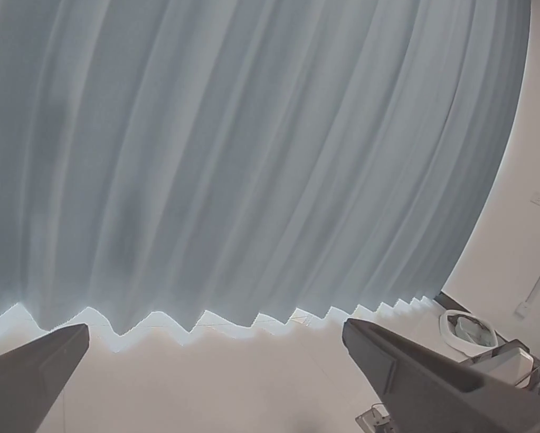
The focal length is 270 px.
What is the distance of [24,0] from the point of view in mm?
249

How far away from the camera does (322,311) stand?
1.106m

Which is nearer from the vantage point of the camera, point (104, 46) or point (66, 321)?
point (104, 46)

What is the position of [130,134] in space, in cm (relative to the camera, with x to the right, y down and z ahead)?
(-28.0, -16.6, 48.9)

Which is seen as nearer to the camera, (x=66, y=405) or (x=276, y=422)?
(x=66, y=405)

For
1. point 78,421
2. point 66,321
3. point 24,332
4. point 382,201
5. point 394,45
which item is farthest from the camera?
point 382,201

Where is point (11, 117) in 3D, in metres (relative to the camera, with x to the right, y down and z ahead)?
(-0.454, -0.173, 0.328)

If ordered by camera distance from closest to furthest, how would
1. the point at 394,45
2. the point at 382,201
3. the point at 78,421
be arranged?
the point at 78,421 < the point at 394,45 < the point at 382,201

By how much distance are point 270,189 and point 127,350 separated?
23.33 inches

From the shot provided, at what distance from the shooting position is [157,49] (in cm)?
44.0

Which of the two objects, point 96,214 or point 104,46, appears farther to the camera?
point 96,214

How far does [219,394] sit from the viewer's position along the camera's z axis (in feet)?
2.219

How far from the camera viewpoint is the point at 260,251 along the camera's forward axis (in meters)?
0.788

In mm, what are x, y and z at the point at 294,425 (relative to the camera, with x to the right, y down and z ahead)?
(91, 562, 656)

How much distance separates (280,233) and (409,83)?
0.652m

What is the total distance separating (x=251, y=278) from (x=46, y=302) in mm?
562

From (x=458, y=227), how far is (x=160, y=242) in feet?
5.234

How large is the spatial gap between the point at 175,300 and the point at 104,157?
0.461 m

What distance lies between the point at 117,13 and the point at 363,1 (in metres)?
0.626

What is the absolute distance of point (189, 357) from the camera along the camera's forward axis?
739mm

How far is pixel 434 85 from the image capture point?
888mm

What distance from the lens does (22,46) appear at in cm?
28.8

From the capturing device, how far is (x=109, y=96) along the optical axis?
16.38 inches
